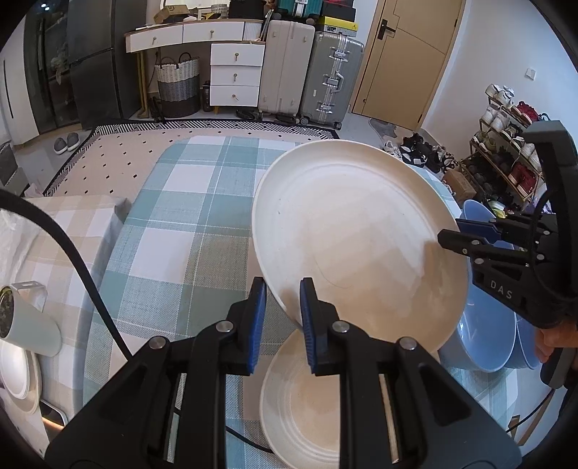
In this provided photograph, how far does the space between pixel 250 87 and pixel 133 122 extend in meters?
1.001

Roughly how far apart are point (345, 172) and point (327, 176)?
21mm

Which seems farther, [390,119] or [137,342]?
[390,119]

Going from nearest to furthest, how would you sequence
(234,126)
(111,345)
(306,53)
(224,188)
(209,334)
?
1. (209,334)
2. (111,345)
3. (224,188)
4. (306,53)
5. (234,126)

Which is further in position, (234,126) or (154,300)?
(234,126)

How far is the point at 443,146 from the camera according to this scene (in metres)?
1.655

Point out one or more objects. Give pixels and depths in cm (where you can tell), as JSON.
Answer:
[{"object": "white cylinder", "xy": [25, 320]}, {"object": "black cable", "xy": [72, 259]}, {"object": "checked tablecloth", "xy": [180, 217], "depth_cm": 29.2}, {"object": "large cream plate", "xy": [358, 231], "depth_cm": 18.2}]

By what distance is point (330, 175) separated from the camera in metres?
0.190

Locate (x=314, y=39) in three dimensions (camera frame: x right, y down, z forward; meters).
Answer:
(0.207, -1.235, 1.065)

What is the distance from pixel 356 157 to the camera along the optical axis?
19.8cm

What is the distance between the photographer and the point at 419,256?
17.8cm

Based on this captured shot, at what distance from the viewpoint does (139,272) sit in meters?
0.227

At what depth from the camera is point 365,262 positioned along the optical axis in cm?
17.4

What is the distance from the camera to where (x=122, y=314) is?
0.619 feet

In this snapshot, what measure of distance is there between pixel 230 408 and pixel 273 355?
75 millimetres

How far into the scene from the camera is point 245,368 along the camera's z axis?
62 mm

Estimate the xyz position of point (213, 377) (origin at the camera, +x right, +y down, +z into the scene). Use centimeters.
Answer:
(-2.0, 4.4, 5.0)

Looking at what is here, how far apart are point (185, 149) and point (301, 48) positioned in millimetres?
1279
